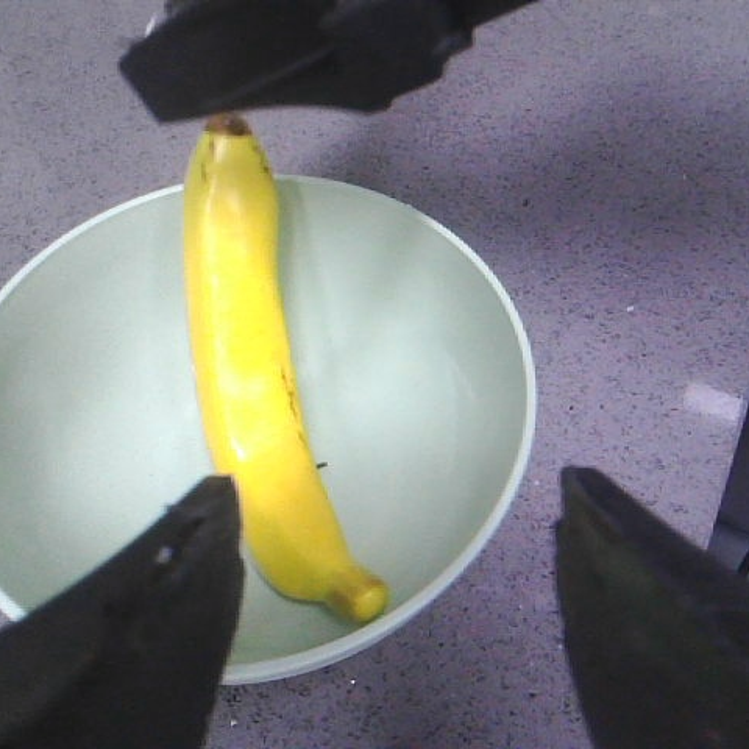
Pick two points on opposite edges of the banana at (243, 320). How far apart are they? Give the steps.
Real size ≈ 17.4 cm
Edges: (195, 147), (321, 602)
Size in pixels = √((321 - 195)² + (602 - 147)²) = 472 px
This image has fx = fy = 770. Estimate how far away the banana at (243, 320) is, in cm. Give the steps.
Depth = focal length × real size / size in pixels = 770 × 17.4 / 472 = 28.4 cm
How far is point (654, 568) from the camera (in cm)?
8.3
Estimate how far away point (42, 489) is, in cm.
27.0
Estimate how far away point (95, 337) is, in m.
0.311
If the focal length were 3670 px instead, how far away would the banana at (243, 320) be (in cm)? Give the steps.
Depth = focal length × real size / size in pixels = 3670 × 17.4 / 472 = 135.3 cm
